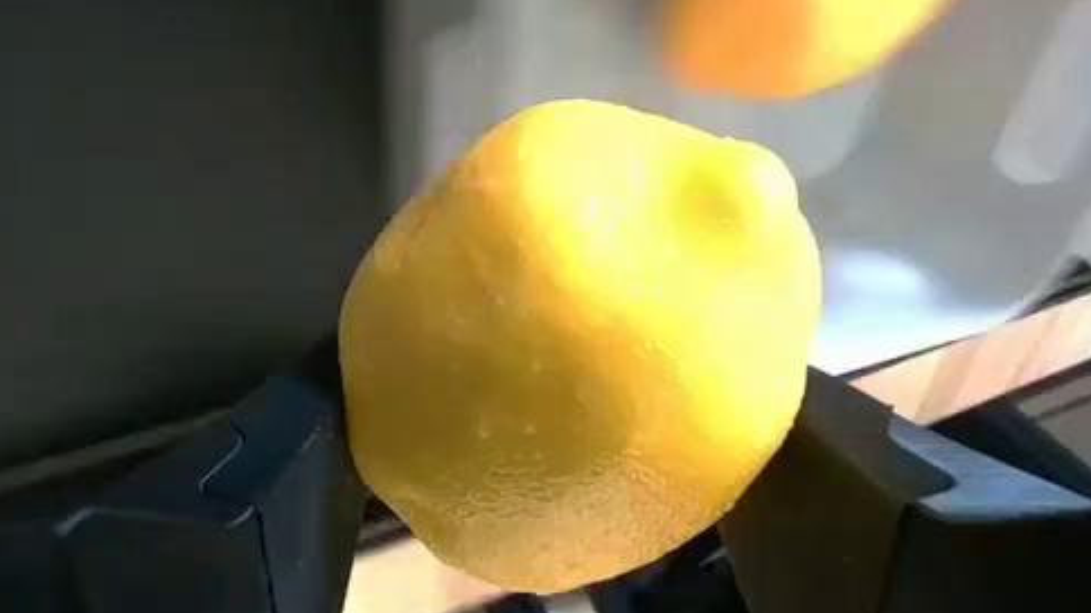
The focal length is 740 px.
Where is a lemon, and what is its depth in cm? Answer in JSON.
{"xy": [584, 343], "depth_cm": 6.9}
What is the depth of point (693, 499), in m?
0.075
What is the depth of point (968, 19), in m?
0.223
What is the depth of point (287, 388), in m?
0.082
